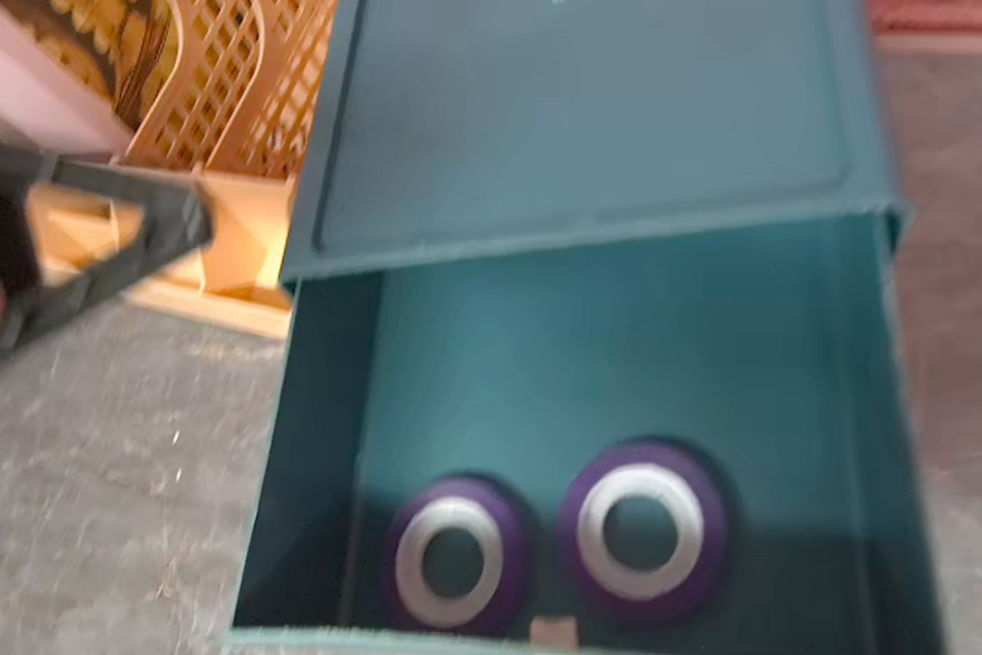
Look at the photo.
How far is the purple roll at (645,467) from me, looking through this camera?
approx. 238 millimeters
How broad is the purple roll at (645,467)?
approx. 55 millimeters
